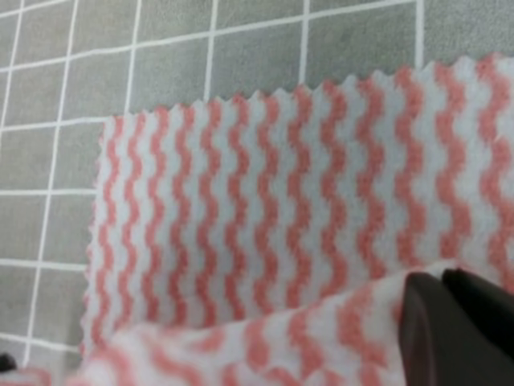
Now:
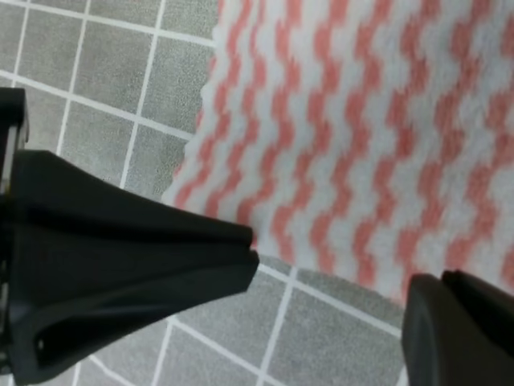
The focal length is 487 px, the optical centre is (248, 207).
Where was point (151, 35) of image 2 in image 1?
[46, 196]
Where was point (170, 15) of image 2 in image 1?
[60, 178]
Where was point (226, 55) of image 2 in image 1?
[105, 197]
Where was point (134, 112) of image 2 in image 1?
[36, 259]
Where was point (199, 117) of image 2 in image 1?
[90, 248]
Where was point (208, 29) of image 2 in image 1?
[90, 181]
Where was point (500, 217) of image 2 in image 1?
[312, 266]
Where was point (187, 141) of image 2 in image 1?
[82, 270]
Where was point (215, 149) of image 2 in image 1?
[106, 271]
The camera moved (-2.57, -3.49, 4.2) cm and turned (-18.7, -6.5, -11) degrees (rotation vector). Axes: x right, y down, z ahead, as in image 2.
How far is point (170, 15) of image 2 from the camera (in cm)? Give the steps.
Match in image 1: (60, 178)
Lens distortion: small
With the camera's turn undone = (60, 178) rotated by (18.7, 6.5, 11) degrees = (133, -19)
Shift in x = 133 - 170 = -37 px
Pixels from centre = 133 - 248 = -115 px
Depth = (focal length × move right - pixels from centre × move ahead) / shift = (487 × (-2.57) - (-115) × 4.2) / (-37) = (-1251.59 - (-483)) / (-37) = -768.59 / (-37) = 20.8 cm
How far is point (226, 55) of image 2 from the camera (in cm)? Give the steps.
Match in image 1: (105, 197)
Lens distortion: small
With the camera's turn undone = (105, 197) rotated by (18.7, 6.5, 11) degrees = (176, 10)
Shift in x = 176 - 226 = -50 px
Pixels from centre = 176 - 248 = -72 px
Depth = (focal length × move right - pixels from centre × move ahead) / shift = (487 × (-2.57) - (-72) × 4.2) / (-50) = (-1251.59 - (-302.4)) / (-50) = -949.19 / (-50) = 19.0 cm
